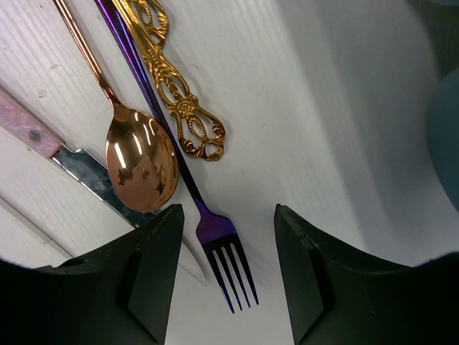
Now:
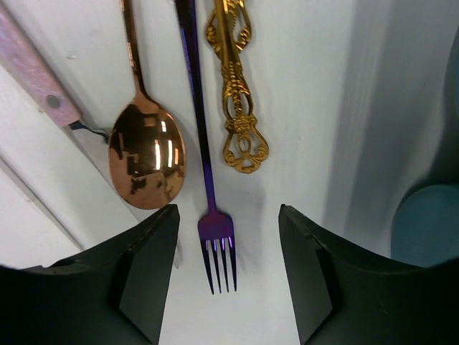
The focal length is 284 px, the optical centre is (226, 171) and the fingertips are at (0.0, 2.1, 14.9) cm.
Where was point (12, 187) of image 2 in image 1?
[28, 233]
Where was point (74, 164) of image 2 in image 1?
[73, 194]
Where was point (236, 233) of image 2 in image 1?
[241, 238]
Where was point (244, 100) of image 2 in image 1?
[177, 82]
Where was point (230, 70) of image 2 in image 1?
[152, 56]
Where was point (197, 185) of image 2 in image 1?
[184, 185]
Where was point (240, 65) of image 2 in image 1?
[158, 49]
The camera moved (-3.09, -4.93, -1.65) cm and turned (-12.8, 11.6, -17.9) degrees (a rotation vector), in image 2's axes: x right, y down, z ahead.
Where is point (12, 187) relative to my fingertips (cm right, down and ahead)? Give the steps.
In image 1: (28, 233)
Lens distortion: small
Without the rotation = (28, 233) rotated by (12.8, -11.6, 17.9) degrees = (-74, 89)
Disparity in y = 89 - 187 = -98 px
Pixels from centre = 89 - 171 = -82 px
Depth = (focal length * move down - pixels from centre * move ahead) / disparity = (284 * (-4.93) - (-82) * (-1.65)) / (-98) = (-1400.12 - 135.3) / (-98) = -1535.42 / (-98) = 15.7 cm
Right of the camera ≈ -12.1 cm
Down from the camera ≈ 0.9 cm
From the fingertips = (right, down, depth) - fingertips = (-12.1, 0.9, 15.7) - (0.0, 2.1, 14.9) = (-12.1, -1.2, 0.8) cm
Between the fingers? no
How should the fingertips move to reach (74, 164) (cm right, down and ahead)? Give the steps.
In image 1: (73, 194)
Lens distortion: small
Without the rotation = (73, 194) rotated by (12.8, -11.6, 17.9) degrees = (-6, 62)
Disparity in y = 62 - 164 = -102 px
Pixels from centre = 62 - 171 = -109 px
Depth = (focal length * move down - pixels from centre * move ahead) / disparity = (284 * (-4.93) - (-109) * (-1.65)) / (-102) = (-1400.12 - 179.85) / (-102) = -1579.97 / (-102) = 15.5 cm
Right of the camera = (x - centre x) * depth / focal length = (74 - 226) * 15.5 / 284 = -8.3 cm
Down from the camera = (y - centre y) * depth / focal length = (164 - 171) * 15.5 / 284 = -0.4 cm
From the fingertips = (right, down, depth) - fingertips = (-8.3, -0.4, 15.5) - (0.0, 2.1, 14.9) = (-8.3, -2.5, 0.6) cm
Between the fingers? no
